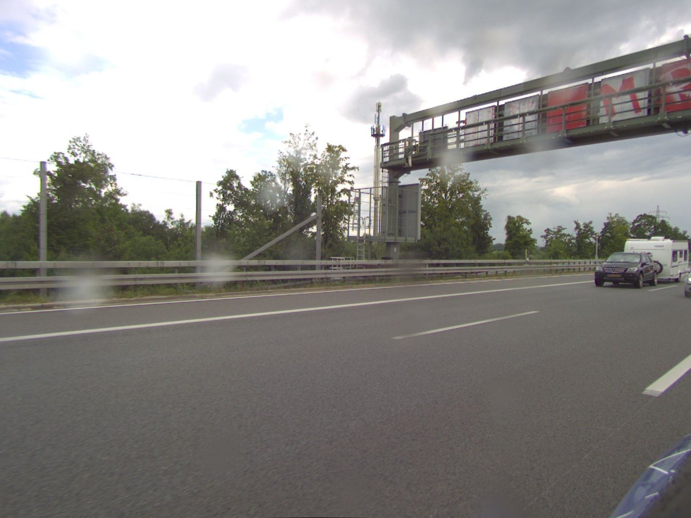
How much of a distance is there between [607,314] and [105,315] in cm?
1217

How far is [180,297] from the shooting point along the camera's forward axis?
44.1ft

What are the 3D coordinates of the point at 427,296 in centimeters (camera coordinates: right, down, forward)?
(280, 123, 1496)

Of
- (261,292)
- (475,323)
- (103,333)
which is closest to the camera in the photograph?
(103,333)

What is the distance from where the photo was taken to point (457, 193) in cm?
5201

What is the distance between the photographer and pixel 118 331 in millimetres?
7655

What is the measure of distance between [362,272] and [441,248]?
2520cm

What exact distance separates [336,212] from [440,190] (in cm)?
1720

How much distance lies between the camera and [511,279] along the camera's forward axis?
25.9 metres

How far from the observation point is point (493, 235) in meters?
57.7

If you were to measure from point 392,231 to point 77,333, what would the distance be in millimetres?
18186

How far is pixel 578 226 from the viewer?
76.8 meters

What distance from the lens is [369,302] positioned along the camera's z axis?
12749mm

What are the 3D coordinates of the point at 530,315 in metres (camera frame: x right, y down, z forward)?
(4.53, 1.33, 10.85)

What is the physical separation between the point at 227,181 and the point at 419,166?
16.6 m

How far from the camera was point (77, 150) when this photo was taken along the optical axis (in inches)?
1196

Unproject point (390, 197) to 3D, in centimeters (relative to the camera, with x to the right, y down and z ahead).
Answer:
(247, -329, 2413)

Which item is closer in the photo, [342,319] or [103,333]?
[103,333]

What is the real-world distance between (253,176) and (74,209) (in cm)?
1533

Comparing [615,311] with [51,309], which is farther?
[615,311]

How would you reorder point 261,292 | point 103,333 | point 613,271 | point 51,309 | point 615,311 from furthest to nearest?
1. point 613,271
2. point 261,292
3. point 615,311
4. point 51,309
5. point 103,333

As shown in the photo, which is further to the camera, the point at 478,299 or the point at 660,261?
the point at 660,261

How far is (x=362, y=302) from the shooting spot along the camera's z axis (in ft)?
41.8
